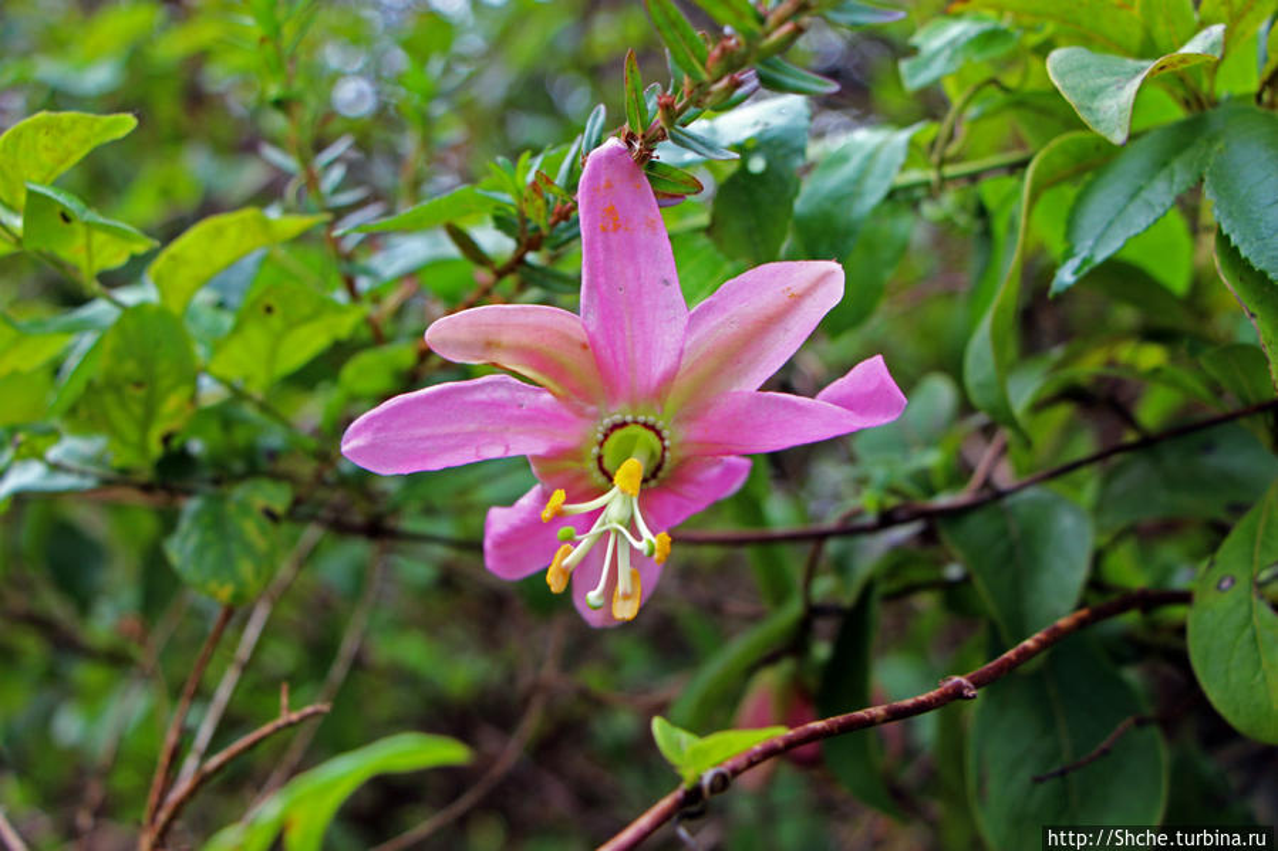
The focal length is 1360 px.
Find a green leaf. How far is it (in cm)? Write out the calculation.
Pixel: (1005, 300)
Opposite edges: (977, 405), (1076, 132)
Size in pixels = √((1076 - 977)² + (405 - 132)²) = 290 px
Physical size ≈ 5.1 cm
Distance = focal length · physical size / size in pixels = 1360 · 5.1 / 290 = 23.9 cm
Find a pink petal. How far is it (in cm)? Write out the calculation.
Pixel: (629, 279)
Opposite edges: (609, 139), (643, 404)
Size in pixels = √((643 - 609)² + (404 - 139)²) = 267 px
Physical size ≈ 4.0 cm
Distance = focal length · physical size / size in pixels = 1360 · 4.0 / 267 = 20.4 cm
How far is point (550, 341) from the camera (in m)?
0.204
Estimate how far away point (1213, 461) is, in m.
0.281
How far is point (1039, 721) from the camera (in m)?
0.274
